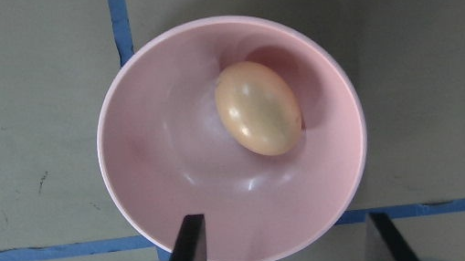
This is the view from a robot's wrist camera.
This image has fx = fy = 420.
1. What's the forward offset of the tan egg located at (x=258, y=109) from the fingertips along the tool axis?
7.2 centimeters.
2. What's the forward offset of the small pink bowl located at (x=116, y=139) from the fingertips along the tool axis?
6.3 centimeters.
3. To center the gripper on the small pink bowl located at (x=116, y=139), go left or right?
Left.
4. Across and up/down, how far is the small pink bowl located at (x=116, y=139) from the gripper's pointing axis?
Left: 8.3 centimeters; up: 2.2 centimeters.
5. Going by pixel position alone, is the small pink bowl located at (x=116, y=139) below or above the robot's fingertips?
Above.
